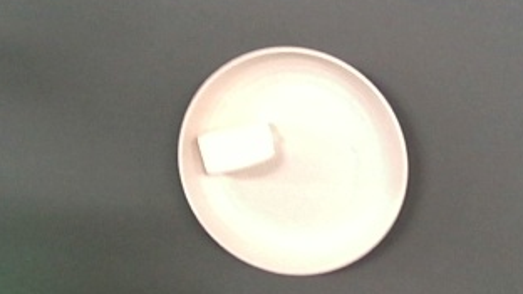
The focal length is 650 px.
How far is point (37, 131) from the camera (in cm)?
59.6
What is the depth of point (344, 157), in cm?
55.4
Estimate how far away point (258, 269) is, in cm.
60.7
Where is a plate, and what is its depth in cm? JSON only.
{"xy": [317, 183], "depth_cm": 56.4}
